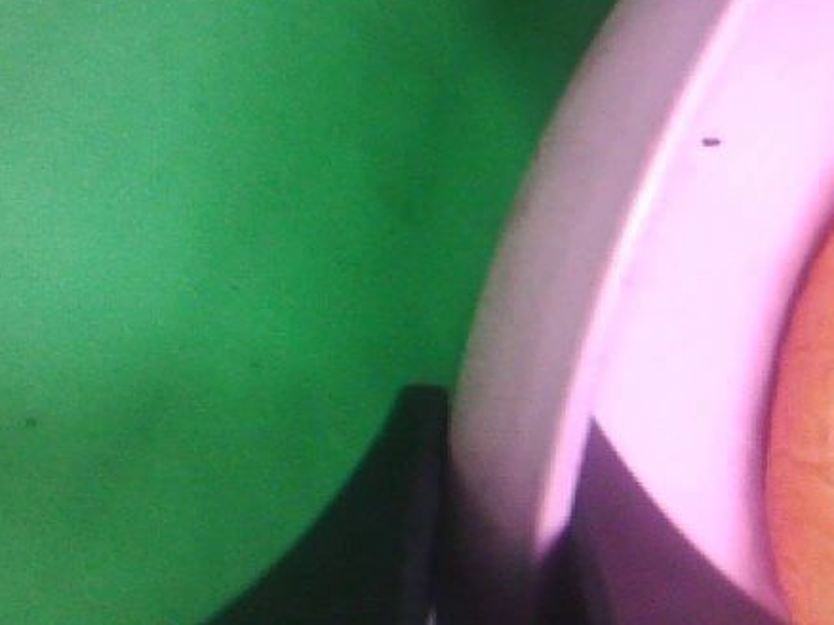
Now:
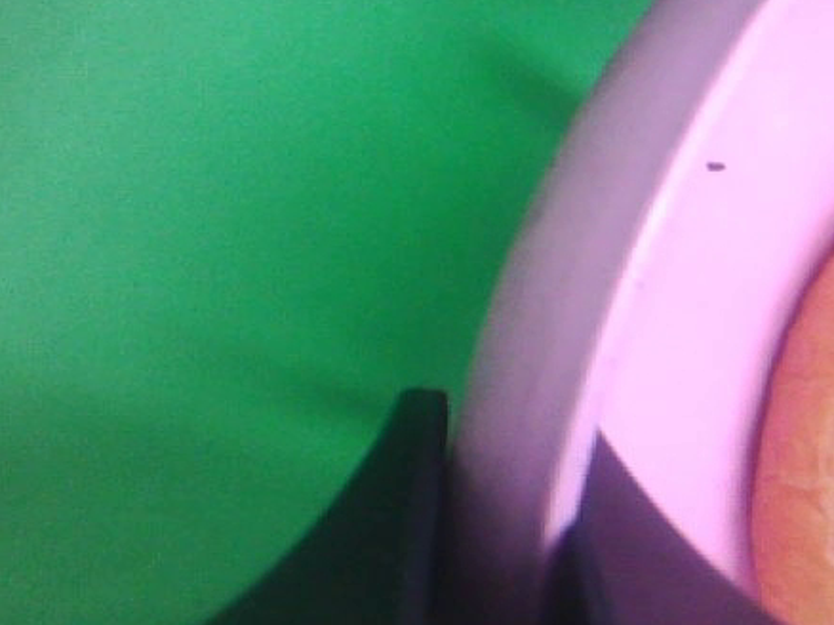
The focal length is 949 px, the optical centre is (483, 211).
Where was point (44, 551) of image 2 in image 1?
out of view
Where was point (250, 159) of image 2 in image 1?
out of view
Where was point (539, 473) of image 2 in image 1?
moved
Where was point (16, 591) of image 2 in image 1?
out of view
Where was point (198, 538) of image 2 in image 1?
out of view
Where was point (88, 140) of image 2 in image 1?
out of view
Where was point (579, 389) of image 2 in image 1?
moved
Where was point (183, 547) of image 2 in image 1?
out of view
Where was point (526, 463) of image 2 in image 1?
moved
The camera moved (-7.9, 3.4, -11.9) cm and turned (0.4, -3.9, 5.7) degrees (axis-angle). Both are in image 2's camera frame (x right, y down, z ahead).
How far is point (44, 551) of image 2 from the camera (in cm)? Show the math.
Match in image 1: out of view, so can't triangulate
Depth by eye ≈ 20.3 cm
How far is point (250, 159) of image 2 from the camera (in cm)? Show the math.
Match in image 1: out of view, so can't triangulate
Depth by eye ≈ 21.9 cm
